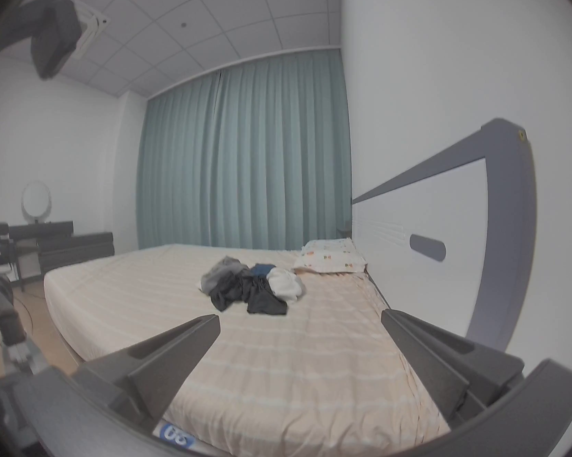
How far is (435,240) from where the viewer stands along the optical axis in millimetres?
285

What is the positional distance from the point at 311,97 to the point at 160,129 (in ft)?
7.947

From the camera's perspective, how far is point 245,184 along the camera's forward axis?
6.743 ft

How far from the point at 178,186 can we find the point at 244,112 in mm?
1357

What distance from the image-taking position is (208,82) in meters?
2.072

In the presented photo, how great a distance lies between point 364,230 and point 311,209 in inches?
38.46

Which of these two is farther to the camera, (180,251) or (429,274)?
(180,251)

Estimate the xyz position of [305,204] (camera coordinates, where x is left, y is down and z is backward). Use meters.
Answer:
(-0.211, -0.262, -1.938)

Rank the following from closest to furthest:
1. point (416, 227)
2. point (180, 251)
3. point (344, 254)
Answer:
1. point (416, 227)
2. point (344, 254)
3. point (180, 251)

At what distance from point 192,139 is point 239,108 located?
0.792 m

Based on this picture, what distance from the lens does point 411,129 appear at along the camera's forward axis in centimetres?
36.8

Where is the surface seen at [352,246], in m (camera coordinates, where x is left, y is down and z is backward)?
(-0.487, 0.135, -1.262)

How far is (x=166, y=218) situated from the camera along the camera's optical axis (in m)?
2.389

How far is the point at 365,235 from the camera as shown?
942mm

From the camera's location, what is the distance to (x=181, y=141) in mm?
2236

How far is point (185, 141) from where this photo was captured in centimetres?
222.2

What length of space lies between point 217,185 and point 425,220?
2219 mm

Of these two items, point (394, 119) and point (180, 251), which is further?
point (180, 251)

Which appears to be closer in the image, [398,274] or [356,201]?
[398,274]

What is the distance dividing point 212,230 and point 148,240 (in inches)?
53.97

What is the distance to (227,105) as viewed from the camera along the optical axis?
6.660 feet

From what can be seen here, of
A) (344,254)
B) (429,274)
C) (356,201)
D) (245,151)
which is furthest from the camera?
(245,151)

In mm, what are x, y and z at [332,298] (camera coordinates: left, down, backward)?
(-187, 285, -683)
